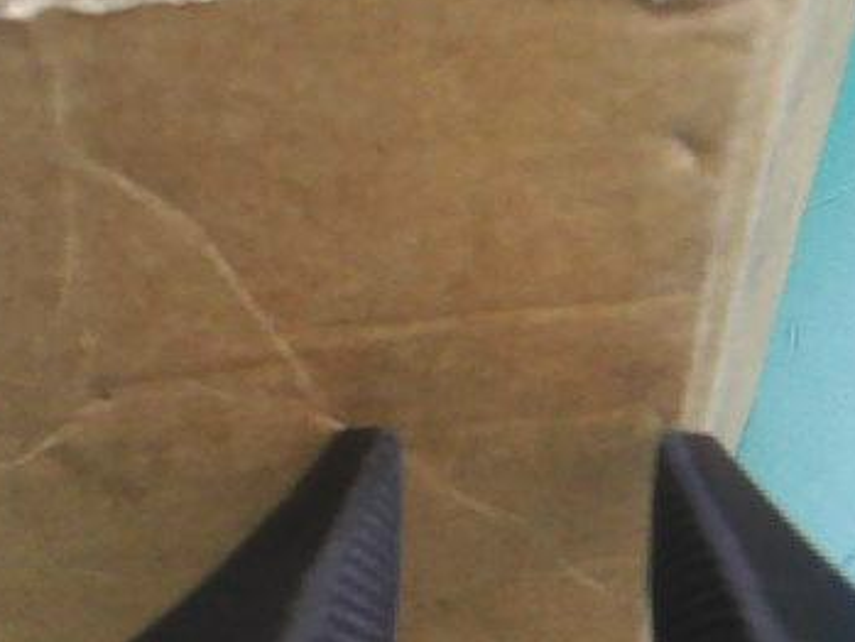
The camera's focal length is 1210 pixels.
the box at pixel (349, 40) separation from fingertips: 5.6 cm
